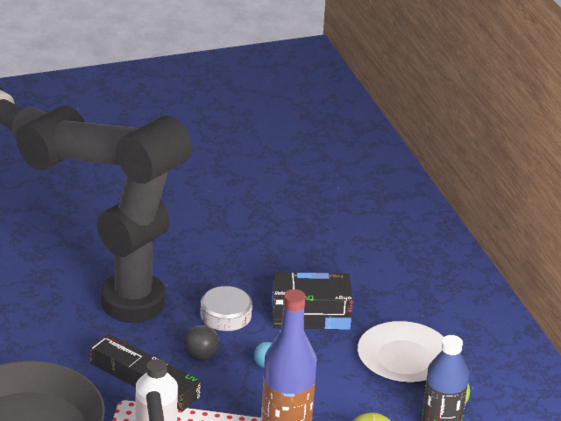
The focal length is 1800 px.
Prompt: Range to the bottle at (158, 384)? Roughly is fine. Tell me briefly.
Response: Seen from the camera, the bottle at (158, 384) lies at a depth of 9 feet.

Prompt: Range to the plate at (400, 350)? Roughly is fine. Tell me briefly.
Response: Seen from the camera, the plate at (400, 350) lies at a depth of 10 feet.

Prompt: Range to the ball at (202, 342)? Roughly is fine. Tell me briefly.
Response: Seen from the camera, the ball at (202, 342) lies at a depth of 9 feet.

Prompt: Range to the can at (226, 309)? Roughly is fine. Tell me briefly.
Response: Seen from the camera, the can at (226, 309) lies at a depth of 10 feet.

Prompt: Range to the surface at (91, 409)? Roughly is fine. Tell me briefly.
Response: Seen from the camera, the surface at (91, 409) lies at a depth of 9 feet.

